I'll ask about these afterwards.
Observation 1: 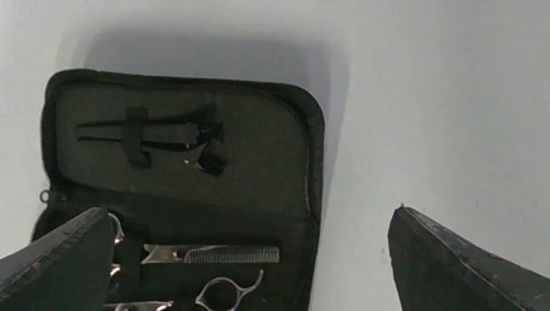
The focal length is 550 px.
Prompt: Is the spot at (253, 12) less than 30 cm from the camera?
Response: No.

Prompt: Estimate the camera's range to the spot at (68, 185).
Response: 40.6 cm.

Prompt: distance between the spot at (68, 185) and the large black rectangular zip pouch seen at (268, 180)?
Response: 16.2 cm.

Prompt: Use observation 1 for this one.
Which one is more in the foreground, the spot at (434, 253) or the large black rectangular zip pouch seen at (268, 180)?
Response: The spot at (434, 253).

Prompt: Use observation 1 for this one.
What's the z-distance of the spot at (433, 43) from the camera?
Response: 35.8 cm.

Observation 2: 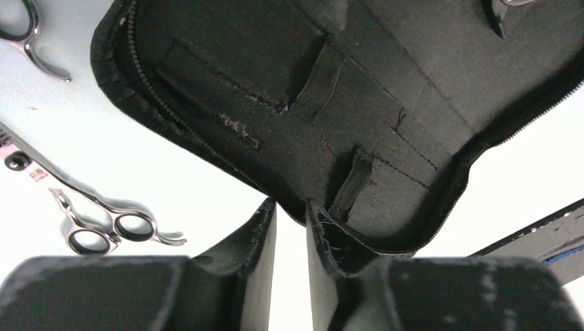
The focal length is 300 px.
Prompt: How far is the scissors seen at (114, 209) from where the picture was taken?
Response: 18.0 cm.

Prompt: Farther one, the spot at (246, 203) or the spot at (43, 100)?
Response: The spot at (246, 203).

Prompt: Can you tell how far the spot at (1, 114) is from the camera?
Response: 14.4 cm.

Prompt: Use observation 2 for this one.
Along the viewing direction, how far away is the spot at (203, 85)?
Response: 12.9 cm.

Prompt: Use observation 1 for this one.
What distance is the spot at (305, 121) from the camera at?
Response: 33.2 cm.

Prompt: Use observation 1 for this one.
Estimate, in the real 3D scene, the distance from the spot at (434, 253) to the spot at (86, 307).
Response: 7.8 cm.

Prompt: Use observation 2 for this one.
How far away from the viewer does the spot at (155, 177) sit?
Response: 17.6 cm.

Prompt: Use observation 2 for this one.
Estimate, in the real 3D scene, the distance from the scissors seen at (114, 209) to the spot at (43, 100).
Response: 7.0 cm.

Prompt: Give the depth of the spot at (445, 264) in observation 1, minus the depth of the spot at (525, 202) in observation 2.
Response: -14.9 cm.

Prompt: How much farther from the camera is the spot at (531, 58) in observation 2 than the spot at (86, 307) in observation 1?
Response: 4.9 cm.

